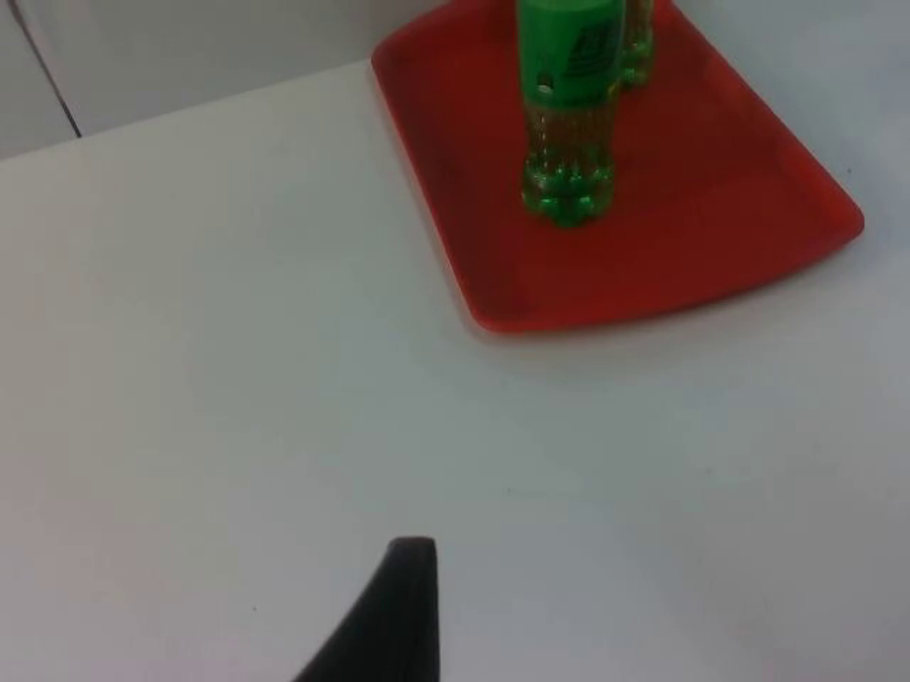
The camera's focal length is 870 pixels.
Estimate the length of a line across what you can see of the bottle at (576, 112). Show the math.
True size ≈ 5.4 cm
Edge pixels: (525, 112), (614, 112)
Apparent size = 614 - 525 = 89 px
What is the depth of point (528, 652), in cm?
40.8
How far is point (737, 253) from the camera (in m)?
0.555
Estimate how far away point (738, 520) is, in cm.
44.1
